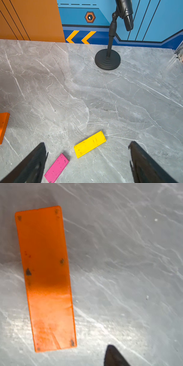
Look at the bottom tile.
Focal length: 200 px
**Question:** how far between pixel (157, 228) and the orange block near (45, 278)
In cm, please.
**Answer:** Around 8 cm

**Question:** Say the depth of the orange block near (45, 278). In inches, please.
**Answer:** Around 5 in

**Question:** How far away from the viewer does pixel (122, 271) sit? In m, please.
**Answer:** Around 0.15 m

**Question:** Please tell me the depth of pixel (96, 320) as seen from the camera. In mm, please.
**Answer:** Around 159 mm

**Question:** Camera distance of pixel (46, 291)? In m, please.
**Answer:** Around 0.13 m

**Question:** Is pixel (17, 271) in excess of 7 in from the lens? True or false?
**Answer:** False

